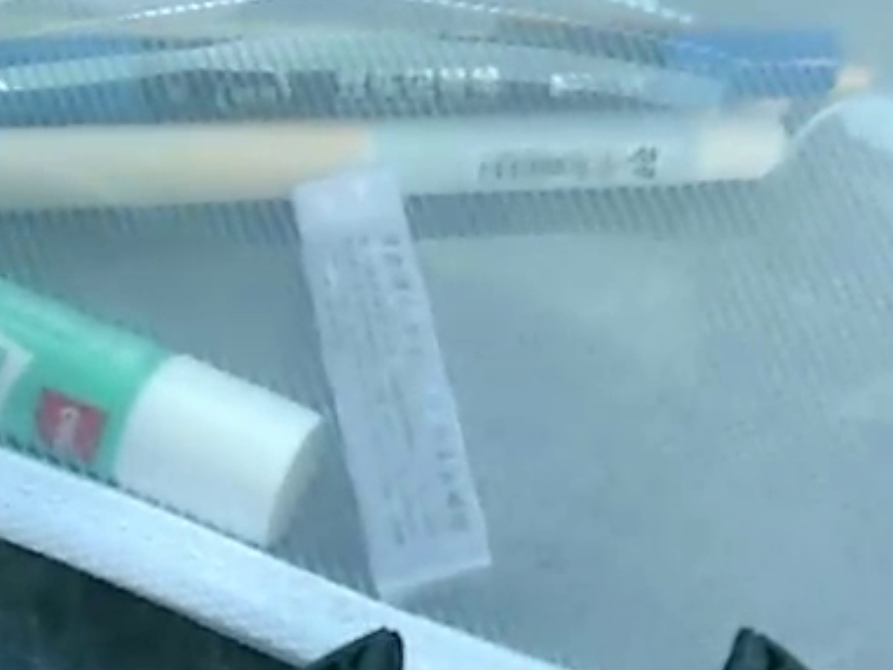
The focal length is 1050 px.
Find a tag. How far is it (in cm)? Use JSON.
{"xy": [380, 354], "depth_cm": 16.3}
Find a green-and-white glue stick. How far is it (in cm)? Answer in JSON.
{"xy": [73, 390], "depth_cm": 13.7}
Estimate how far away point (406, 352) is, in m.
0.163
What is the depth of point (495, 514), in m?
0.157
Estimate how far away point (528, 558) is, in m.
0.156
